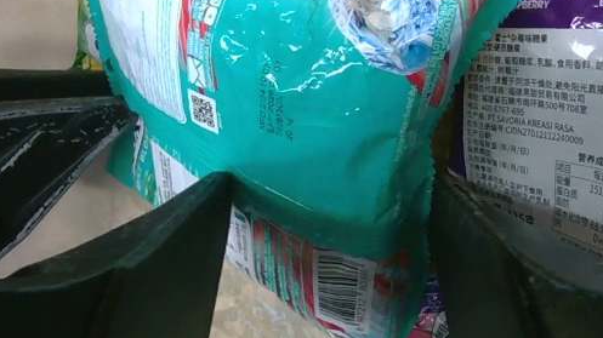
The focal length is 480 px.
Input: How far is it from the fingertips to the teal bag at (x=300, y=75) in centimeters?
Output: 4.6 centimeters.
